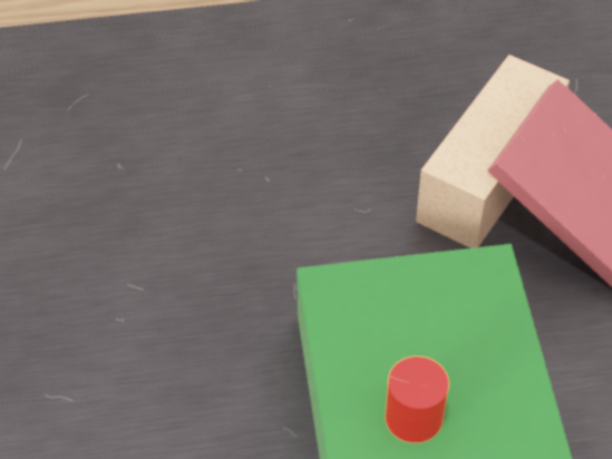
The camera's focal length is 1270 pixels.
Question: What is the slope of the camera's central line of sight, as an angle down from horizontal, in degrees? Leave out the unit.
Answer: 53

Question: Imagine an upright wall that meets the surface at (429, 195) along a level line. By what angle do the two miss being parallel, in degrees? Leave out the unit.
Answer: 0

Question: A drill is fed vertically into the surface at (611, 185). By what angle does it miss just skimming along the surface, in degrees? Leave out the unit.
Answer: 61

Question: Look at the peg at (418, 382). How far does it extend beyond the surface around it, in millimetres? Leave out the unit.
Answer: 27

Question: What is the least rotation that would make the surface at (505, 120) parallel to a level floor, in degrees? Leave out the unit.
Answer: 0

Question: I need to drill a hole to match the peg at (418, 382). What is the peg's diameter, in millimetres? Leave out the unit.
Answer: 23

